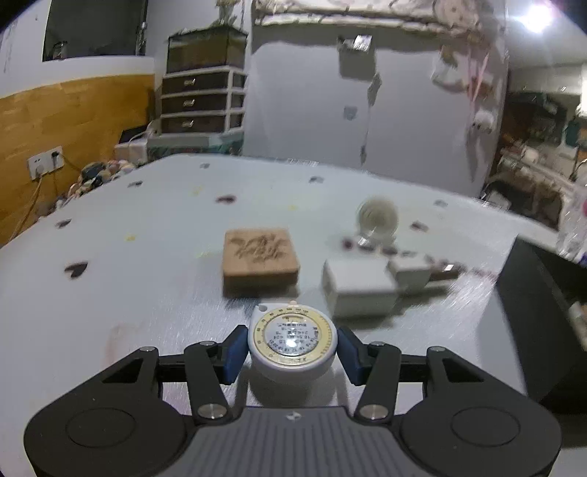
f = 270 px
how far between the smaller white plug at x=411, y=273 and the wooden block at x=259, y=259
132 millimetres
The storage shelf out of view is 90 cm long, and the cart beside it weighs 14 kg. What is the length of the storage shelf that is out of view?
The storage shelf is 90 cm long.
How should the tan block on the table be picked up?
Grip it gently by two opposite sides.
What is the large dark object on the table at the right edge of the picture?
It is a black open-topped container.
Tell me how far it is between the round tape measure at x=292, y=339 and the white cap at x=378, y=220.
228 millimetres
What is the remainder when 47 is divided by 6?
Five
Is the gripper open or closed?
The gripper is closed around a round object.
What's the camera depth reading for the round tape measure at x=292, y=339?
130 millimetres
